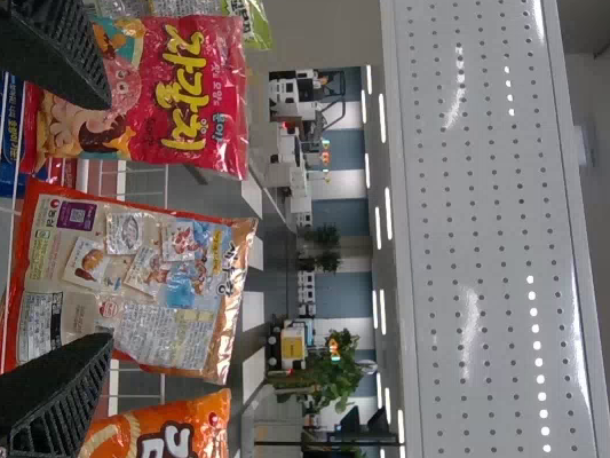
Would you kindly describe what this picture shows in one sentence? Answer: A sideways view from a gripper with two black fingers shows colourful snack bags with Korean lettering on a rack, a white perforated panel, and a room with plants and ceiling lights in the background.
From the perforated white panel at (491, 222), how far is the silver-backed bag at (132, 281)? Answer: ~14.0 inches
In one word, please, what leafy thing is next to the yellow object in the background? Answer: Plant
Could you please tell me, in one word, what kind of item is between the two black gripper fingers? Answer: Bag
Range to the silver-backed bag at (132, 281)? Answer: ~15.7 inches
